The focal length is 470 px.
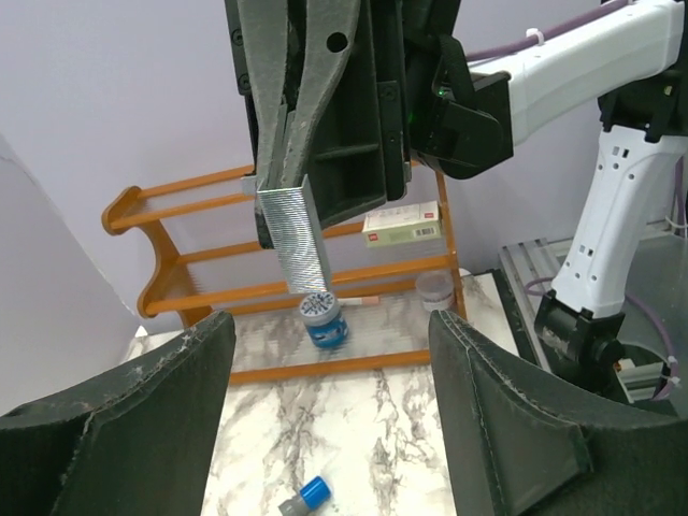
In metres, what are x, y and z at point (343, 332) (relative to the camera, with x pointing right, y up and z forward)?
(-0.001, -0.122, 0.758)

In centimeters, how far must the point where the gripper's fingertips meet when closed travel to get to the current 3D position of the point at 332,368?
59.3

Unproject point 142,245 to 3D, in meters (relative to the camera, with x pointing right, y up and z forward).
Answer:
(-0.375, 0.023, 0.873)

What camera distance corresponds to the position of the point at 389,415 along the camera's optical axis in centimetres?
64.0

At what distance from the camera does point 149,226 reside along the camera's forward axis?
0.763 metres

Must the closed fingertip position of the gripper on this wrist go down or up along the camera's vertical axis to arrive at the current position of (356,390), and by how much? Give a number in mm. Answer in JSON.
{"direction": "down", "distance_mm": 177}

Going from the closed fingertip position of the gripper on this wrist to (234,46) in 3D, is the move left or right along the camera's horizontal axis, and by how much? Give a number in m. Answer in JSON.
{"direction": "left", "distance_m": 0.043}

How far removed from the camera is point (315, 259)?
0.448 ft

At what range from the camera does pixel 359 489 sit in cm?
56.7

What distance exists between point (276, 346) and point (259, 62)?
0.686 meters

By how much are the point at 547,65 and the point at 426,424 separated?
0.462 meters

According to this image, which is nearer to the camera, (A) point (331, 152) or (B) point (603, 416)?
(B) point (603, 416)

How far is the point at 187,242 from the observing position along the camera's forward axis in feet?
2.764

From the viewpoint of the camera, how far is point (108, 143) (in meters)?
0.756

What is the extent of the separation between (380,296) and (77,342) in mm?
539

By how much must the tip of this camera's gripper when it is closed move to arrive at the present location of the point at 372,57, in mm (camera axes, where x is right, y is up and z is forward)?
(15, 100, 37)

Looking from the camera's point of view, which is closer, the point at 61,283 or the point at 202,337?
the point at 202,337

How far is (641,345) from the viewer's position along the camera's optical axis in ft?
2.014

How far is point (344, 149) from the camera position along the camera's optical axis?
0.182m

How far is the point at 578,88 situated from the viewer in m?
0.344

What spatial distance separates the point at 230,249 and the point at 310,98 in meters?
0.698

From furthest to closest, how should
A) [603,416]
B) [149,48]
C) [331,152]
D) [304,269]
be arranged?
[149,48] → [331,152] → [304,269] → [603,416]

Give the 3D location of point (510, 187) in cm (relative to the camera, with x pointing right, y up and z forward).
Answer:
(28.1, 11.9, 78.0)

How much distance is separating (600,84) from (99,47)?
65.5 cm

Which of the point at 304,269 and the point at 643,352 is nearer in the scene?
the point at 304,269

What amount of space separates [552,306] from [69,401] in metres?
0.528

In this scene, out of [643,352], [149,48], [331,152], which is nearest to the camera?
[331,152]
